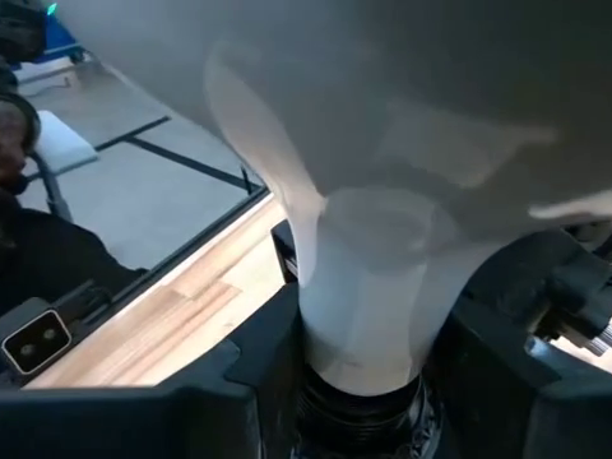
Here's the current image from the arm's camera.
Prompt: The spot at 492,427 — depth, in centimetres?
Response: 6.9 cm

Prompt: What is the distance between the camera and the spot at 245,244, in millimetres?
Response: 493 mm

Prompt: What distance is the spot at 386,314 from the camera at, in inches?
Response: 2.8 in

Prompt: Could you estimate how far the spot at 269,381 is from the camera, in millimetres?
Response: 65 mm

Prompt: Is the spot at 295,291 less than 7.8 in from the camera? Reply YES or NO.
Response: YES

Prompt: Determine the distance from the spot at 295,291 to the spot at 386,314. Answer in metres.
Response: 0.034 m

